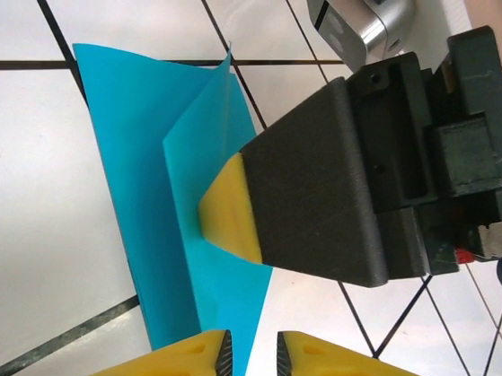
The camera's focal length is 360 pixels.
**Gripper needs to face the part-folded teal sheet @ (148, 116). What's the shift across and up/down in metres?**
0.049 m left; 0.041 m up

**Robot self-check: advance 0.07 m in gripper direction; still short of the part-folded teal sheet @ (148, 116)? Reply YES or NO.**
YES

